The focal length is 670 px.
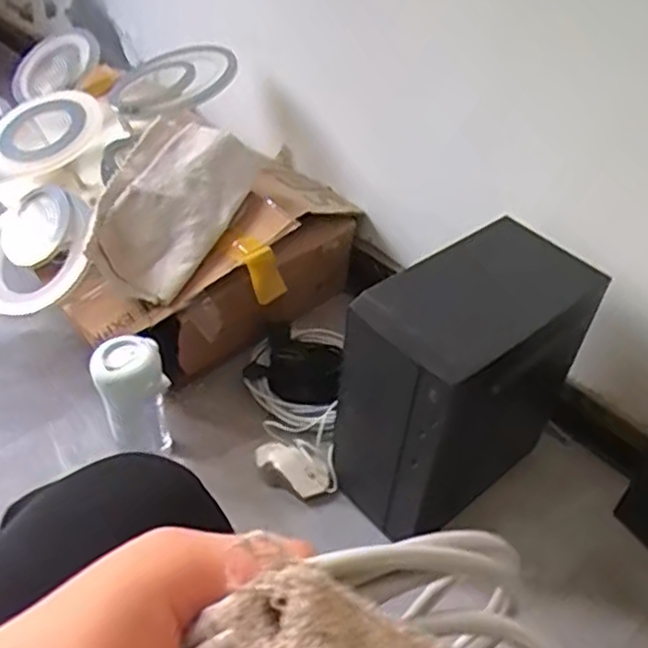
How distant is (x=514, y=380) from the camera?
0.74 m

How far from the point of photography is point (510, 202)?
4.740ft

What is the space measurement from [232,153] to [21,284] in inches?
13.69

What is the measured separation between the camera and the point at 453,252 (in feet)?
2.61

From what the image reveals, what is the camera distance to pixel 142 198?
928 mm

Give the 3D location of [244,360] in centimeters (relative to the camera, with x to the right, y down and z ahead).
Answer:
(-12.8, 5.8, 107.7)

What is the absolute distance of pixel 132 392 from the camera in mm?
848

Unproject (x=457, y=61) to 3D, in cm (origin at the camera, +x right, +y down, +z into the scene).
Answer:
(26.8, -52.9, 135.4)

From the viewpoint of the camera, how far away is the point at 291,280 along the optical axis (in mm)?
1050

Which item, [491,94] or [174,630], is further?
[491,94]

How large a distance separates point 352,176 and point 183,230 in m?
0.47

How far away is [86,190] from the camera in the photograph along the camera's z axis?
98.3 centimetres

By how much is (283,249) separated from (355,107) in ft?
1.40

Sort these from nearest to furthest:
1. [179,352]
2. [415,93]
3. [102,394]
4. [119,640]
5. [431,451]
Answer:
1. [119,640]
2. [431,451]
3. [102,394]
4. [179,352]
5. [415,93]

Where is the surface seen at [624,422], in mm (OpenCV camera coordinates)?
(435, 142, 975)

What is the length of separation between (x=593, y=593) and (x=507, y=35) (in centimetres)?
105.6

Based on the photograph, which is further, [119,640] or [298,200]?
[298,200]

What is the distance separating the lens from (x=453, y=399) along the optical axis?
68.9 cm

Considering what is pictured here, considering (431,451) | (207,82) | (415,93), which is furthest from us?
(415,93)

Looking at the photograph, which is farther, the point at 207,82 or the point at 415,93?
the point at 415,93

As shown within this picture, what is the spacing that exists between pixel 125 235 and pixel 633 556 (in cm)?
79.6

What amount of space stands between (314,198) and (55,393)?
0.53 meters

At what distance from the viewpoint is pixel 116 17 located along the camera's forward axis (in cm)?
134.2
